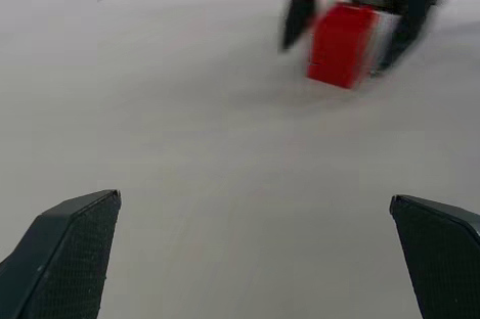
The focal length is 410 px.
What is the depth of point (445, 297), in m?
0.08
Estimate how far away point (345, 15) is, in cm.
25.3
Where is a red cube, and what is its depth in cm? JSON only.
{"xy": [343, 42], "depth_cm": 25.1}
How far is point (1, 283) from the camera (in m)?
0.06
